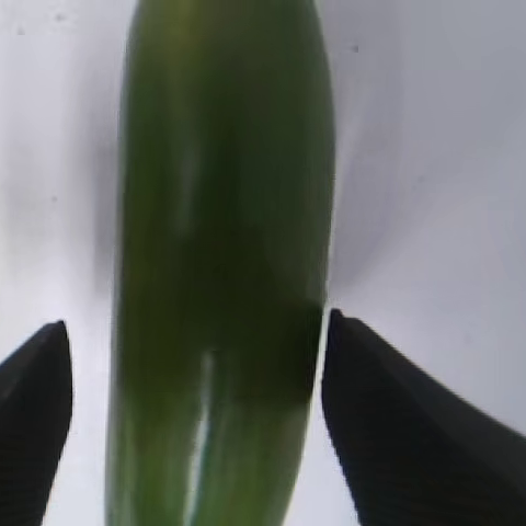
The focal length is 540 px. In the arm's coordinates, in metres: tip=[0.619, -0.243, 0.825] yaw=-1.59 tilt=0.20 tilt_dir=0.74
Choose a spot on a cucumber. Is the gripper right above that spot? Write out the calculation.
Cucumber: pixel (223, 264)
Where the gripper would land: (197, 355)
Error right in the image: about 0.006 m
Error up in the image: about 0.026 m
Image right, in the arm's axes = (cos(yaw), sin(yaw)) = (cos(-1.59), sin(-1.59)) = (-0.019, -1.000)
Image up, in the arm's axes = (-sin(yaw), cos(yaw)) = (1.000, -0.019)
Move = error right * image right + error up * image up = 0.006 * (-0.019, -1.000) + 0.026 * (1.000, -0.019) = (0.026, -0.006) m
Goal = tip + move = (0.619, -0.243) + (0.026, -0.006) = (0.645, -0.249) m
Distance to move = sqrt(0.026^2 + (-0.006)^2) = 0.027 m
Lined up (within 0.02 m)? 0.027 >= 0.02, so no
